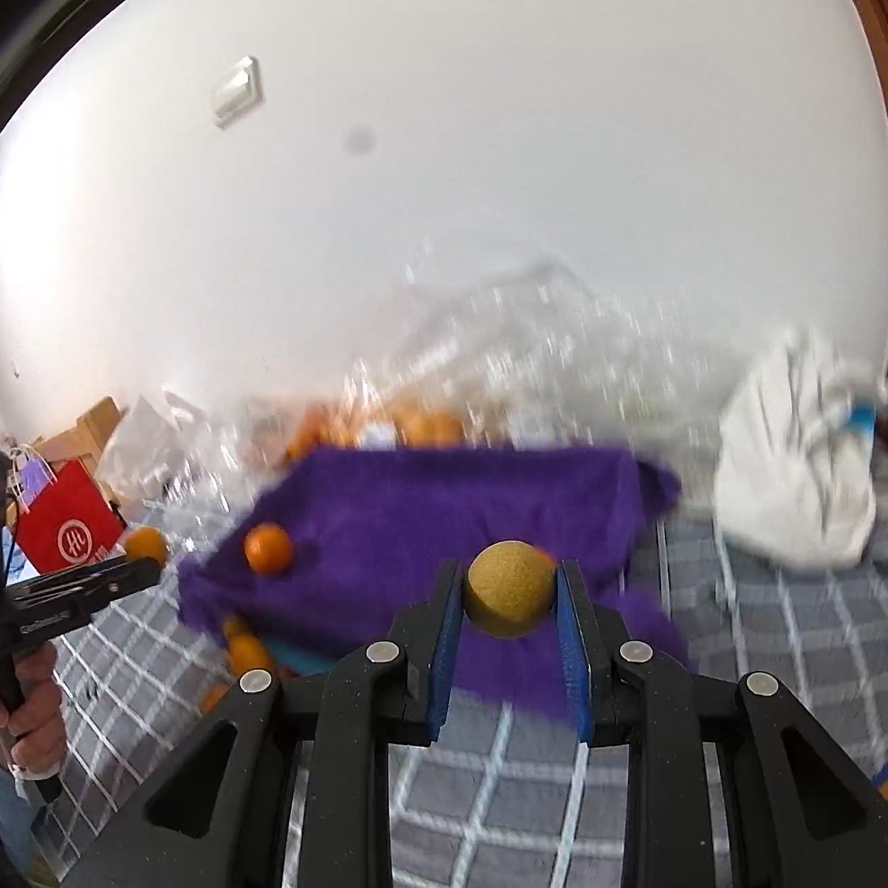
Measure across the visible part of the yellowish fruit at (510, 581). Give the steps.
Actual span ≈ 2.9 cm
Edge pixels: (502, 638), (517, 541)
Apparent span = √((517 - 502)² + (638 - 541)²) = 98 px
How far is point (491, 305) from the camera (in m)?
0.434
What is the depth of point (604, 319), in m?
0.395
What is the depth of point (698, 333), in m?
0.412
